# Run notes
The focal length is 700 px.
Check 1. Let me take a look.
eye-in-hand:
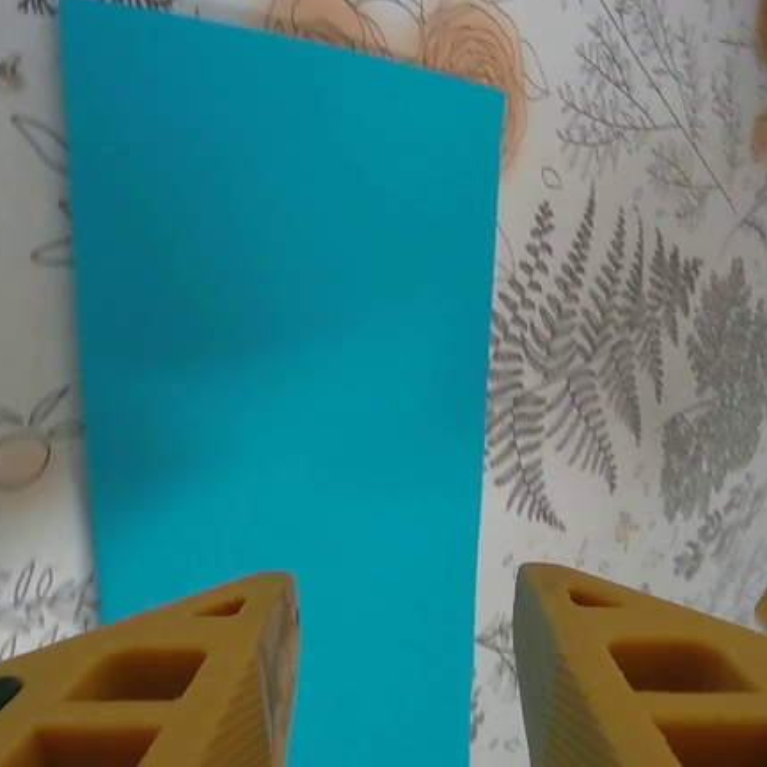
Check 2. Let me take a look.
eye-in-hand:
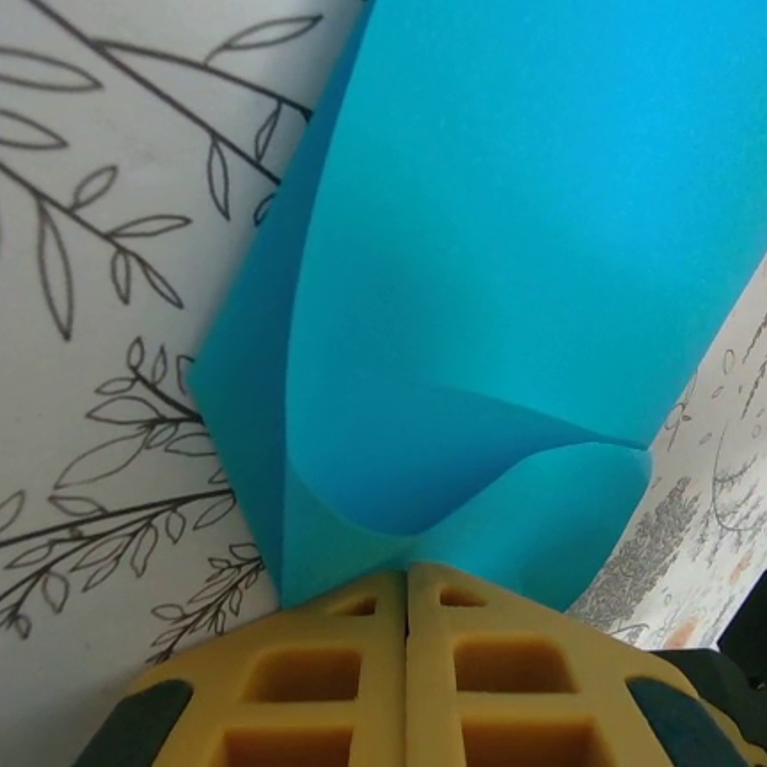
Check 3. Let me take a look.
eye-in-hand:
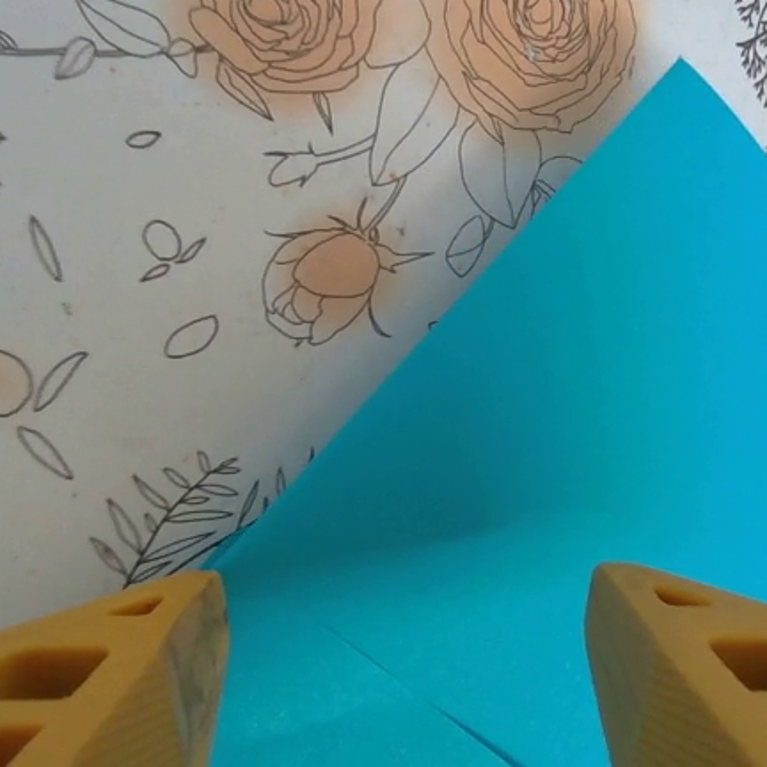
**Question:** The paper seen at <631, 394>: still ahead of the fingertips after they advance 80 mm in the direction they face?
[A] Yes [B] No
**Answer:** [B] No

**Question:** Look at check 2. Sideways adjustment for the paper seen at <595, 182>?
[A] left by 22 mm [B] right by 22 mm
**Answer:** [B] right by 22 mm

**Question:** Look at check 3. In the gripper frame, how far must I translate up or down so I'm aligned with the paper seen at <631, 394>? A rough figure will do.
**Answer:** Up by 9 mm

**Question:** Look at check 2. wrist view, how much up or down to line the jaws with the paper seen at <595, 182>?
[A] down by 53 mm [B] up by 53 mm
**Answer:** [B] up by 53 mm

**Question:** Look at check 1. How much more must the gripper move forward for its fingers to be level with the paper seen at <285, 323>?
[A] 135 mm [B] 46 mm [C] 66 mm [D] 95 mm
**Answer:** [B] 46 mm

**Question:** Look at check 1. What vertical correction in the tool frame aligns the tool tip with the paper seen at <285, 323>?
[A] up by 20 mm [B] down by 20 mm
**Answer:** [A] up by 20 mm

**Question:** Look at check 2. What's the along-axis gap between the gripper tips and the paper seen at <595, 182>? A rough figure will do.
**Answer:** 14 mm

